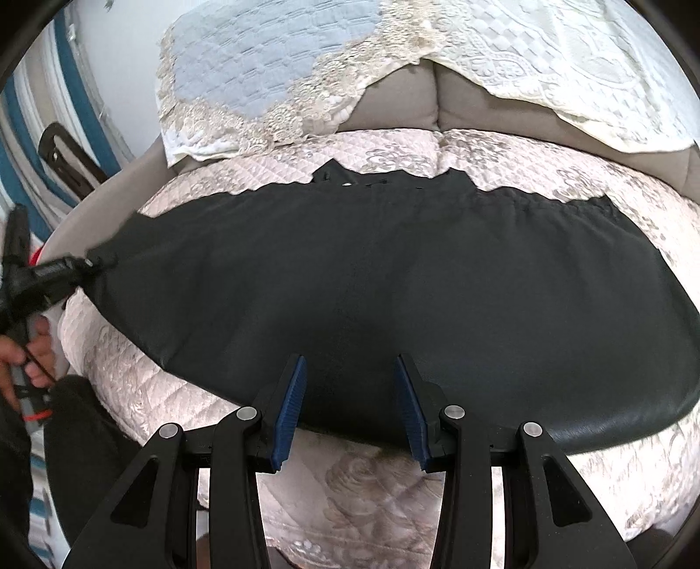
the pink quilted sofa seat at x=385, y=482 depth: 11.3 cm.
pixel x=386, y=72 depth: 32.8 cm.
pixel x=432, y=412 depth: 7.6 cm.
